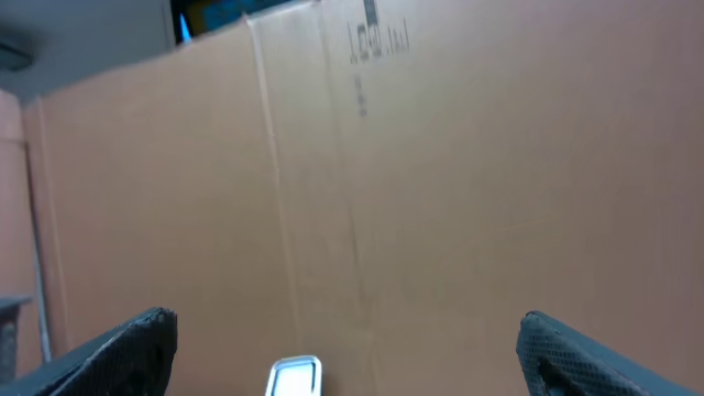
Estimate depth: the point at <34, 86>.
42.3 in
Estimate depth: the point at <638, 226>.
21.0 in
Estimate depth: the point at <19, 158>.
35.8 in
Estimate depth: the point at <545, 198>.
22.4 in
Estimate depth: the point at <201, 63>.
29.8 in
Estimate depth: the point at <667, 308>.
20.7 in
